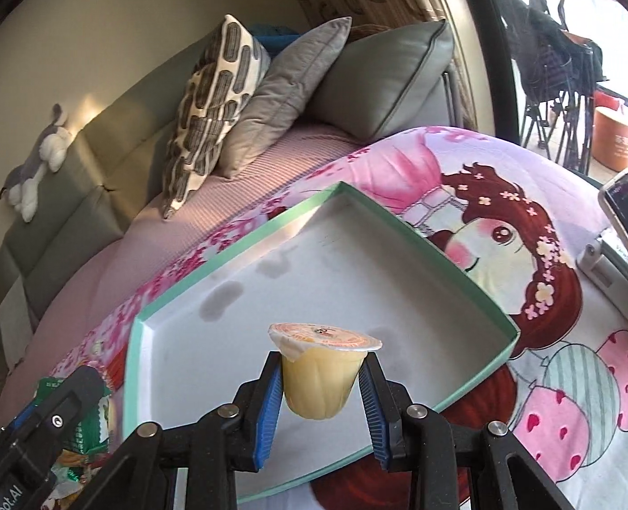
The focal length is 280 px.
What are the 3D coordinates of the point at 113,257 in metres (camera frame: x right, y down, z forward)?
(-0.561, -0.012, 0.624)

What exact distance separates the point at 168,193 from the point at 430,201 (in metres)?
0.505

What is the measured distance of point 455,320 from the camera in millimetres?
160

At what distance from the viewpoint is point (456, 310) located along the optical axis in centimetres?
16.4

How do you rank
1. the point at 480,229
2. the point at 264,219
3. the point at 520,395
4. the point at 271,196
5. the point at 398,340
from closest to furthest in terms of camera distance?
the point at 520,395, the point at 398,340, the point at 480,229, the point at 264,219, the point at 271,196

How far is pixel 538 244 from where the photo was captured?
167 mm

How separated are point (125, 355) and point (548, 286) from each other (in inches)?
17.34

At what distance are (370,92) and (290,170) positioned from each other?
0.199 meters

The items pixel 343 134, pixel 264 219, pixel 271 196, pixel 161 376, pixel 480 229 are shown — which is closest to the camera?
pixel 480 229

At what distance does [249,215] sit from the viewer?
37.9 cm

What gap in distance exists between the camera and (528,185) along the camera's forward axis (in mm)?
213

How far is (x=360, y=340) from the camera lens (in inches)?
4.14

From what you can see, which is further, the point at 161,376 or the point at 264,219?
the point at 264,219

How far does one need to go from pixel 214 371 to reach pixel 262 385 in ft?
0.497

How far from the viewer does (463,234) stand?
208 mm

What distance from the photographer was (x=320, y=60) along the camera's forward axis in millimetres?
445

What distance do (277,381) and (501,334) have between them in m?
0.127

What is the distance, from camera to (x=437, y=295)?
0.588 feet

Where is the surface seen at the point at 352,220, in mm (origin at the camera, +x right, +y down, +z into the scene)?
(40, -36, 279)

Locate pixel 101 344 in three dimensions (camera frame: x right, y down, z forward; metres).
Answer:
(-0.339, 0.129, 0.323)

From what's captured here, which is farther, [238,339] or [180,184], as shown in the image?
[180,184]

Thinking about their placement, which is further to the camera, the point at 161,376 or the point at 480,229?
the point at 161,376

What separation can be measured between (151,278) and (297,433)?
1.268ft
